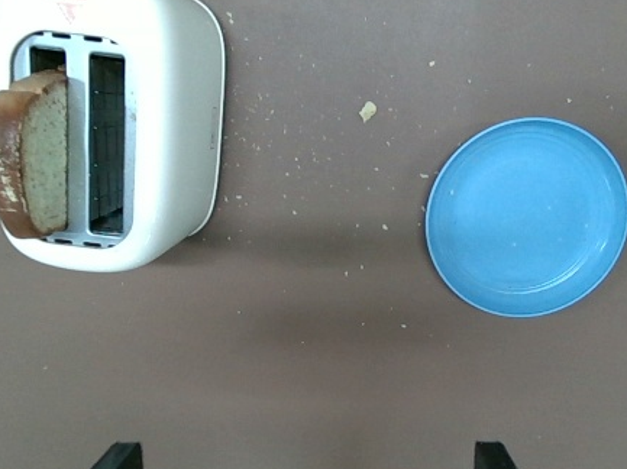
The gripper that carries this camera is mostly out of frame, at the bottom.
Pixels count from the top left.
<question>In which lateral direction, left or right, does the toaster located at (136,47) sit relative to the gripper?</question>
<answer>left</answer>
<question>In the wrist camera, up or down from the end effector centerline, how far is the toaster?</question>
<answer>17.6 cm up</answer>
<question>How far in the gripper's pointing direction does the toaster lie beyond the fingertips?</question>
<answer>about 23.3 cm</answer>
